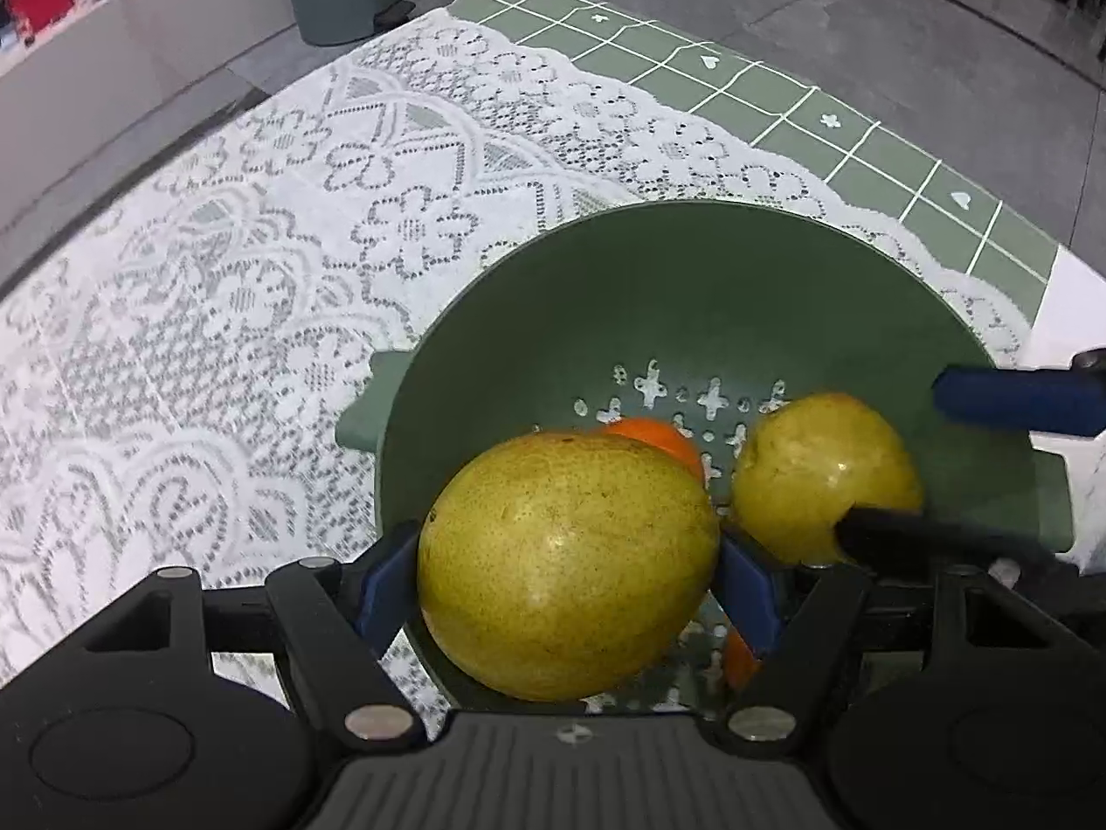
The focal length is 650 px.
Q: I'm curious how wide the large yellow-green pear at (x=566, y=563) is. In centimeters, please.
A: Maybe 6.5 centimeters.
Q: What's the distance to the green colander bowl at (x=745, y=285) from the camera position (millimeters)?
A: Looks like 244 millimeters.
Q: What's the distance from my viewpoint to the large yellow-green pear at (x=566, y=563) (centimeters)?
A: Roughly 12.0 centimeters from the viewpoint.
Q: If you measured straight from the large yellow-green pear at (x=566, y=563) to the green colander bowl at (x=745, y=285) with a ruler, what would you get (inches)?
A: Around 6.2 inches, point to point.
